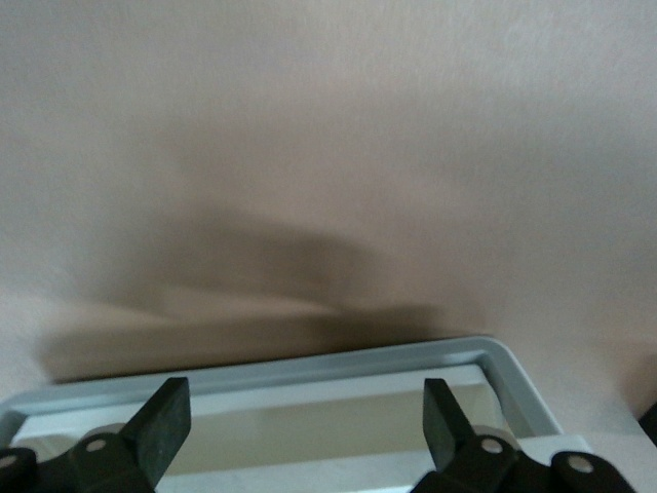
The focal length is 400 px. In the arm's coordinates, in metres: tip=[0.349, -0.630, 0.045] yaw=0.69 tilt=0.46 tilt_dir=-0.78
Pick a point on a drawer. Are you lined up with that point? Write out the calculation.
Drawer: at (308, 365)
Going straight down, the gripper lands at: (306, 314)
Offset right in the picture ≈ 0.000 m
Offset up in the picture ≈ -0.027 m
Picture right, in the arm's axes = (cos(yaw), sin(yaw)) = (cos(0.69), sin(0.69)) = (0.771, 0.637)
Picture up, in the arm's axes = (-sin(yaw), cos(yaw)) = (-0.637, 0.771)
Move = offset right × picture right + offset up × picture up = 0.000 × (0.771, 0.637) + (-0.027) × (-0.637, 0.771) = (0.017, -0.021) m
Goal = tip + move = (0.349, -0.630) + (0.017, -0.021) = (0.366, -0.651) m
Distance to move = √(0.017² + (-0.021)²) = 0.027 m
Lined up (within 0.02 m)? 0.027 ≥ 0.02, so no
